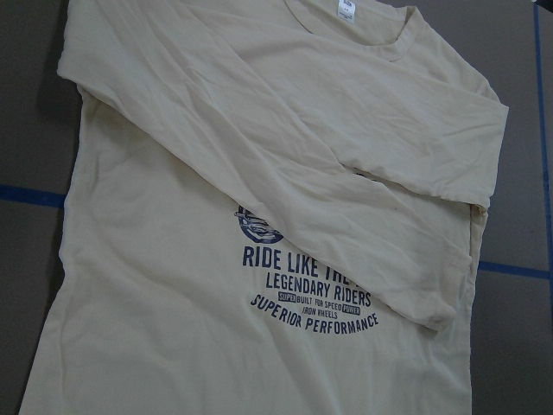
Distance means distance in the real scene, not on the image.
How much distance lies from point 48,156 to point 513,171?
1.668 ft

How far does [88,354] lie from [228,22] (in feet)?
0.965

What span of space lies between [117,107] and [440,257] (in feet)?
1.109

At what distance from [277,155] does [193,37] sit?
0.405 feet

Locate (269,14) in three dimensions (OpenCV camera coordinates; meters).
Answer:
(-0.007, -0.186, 0.383)

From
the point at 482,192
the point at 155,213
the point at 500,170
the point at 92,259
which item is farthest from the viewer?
the point at 500,170

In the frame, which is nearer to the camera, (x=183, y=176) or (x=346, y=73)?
(x=183, y=176)

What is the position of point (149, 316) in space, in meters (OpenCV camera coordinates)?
(-0.090, 0.075, 0.283)

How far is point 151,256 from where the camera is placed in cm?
29.1

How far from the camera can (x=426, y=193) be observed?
0.426 meters

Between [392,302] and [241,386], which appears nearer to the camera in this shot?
[241,386]

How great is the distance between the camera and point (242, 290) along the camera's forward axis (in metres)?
0.319

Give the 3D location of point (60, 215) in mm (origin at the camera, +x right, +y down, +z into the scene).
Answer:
(-150, 4, 277)

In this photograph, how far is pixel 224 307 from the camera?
0.308 metres

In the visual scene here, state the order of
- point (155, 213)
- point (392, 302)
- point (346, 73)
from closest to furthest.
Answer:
point (155, 213)
point (392, 302)
point (346, 73)

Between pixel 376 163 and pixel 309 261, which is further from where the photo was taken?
pixel 376 163

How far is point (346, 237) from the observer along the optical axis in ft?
1.222

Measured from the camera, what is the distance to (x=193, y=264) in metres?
0.303

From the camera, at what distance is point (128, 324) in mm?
277

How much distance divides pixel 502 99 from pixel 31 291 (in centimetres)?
55.5

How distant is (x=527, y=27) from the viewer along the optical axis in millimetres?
572

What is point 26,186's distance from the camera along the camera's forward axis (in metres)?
0.272

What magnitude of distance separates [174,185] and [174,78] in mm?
92
